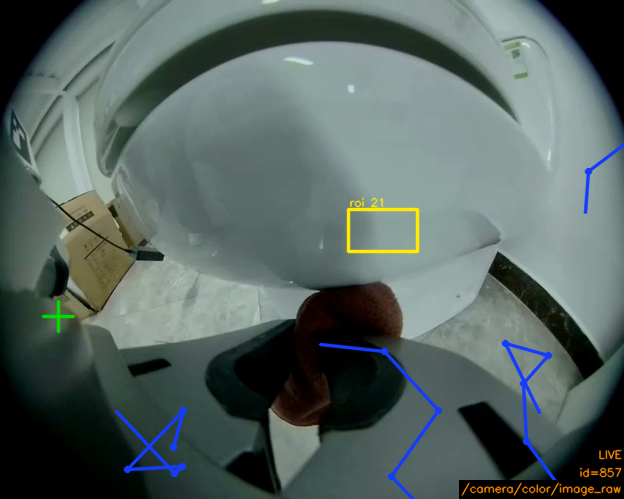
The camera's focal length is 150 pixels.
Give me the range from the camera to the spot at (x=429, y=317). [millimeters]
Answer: 271 millimetres
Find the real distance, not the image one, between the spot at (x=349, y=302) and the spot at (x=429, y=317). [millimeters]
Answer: 340 millimetres
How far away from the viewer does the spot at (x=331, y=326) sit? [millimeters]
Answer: 89 millimetres
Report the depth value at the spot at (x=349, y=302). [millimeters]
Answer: 88 millimetres
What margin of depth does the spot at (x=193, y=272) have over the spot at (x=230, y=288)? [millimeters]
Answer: 106 millimetres
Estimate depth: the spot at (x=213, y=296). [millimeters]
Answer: 467 millimetres
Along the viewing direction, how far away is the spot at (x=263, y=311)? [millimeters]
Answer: 406 millimetres
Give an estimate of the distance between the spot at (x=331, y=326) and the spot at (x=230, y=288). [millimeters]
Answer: 516 millimetres
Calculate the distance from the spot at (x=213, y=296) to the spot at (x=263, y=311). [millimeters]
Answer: 226 millimetres
